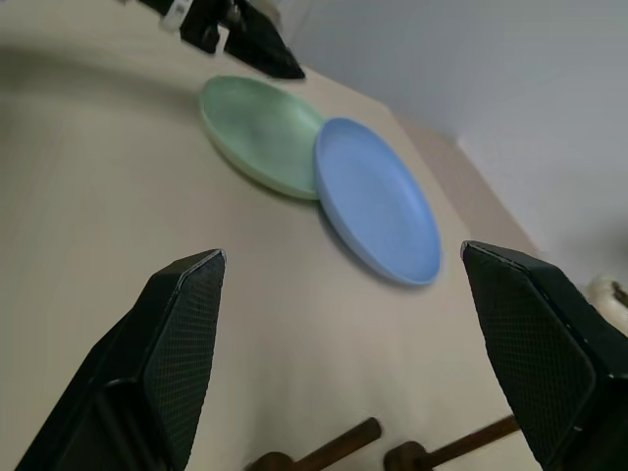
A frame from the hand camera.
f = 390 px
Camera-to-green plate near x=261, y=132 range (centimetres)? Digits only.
41.0
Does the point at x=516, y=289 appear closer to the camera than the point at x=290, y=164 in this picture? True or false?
true
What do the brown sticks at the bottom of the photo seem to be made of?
They seem to be made of wood.
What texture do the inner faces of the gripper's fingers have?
Fine ridges or grid
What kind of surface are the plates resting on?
A plain, pale beige tabletop
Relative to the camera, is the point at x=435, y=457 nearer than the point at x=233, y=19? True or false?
true
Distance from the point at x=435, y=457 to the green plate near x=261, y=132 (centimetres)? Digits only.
32.7
